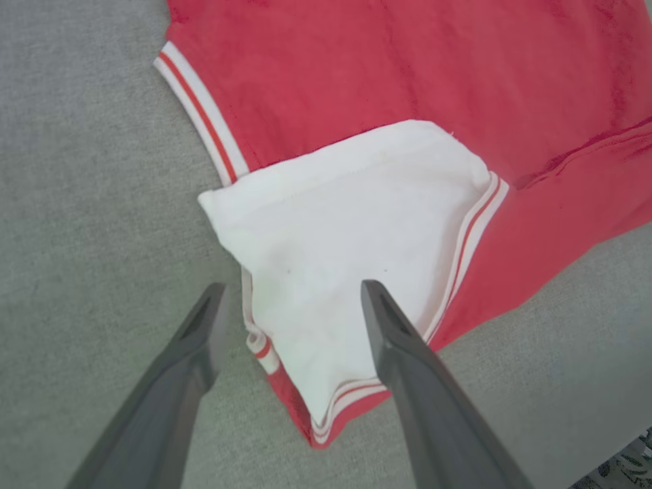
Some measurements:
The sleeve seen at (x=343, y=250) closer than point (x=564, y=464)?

Yes

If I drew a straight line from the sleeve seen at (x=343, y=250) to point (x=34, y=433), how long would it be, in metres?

About 0.173 m

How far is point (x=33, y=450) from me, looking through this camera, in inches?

About 5.6 in

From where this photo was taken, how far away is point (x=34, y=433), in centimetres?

About 14.4 cm

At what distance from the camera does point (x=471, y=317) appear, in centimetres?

About 21.0 cm

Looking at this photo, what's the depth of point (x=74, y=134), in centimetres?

About 16.8 cm

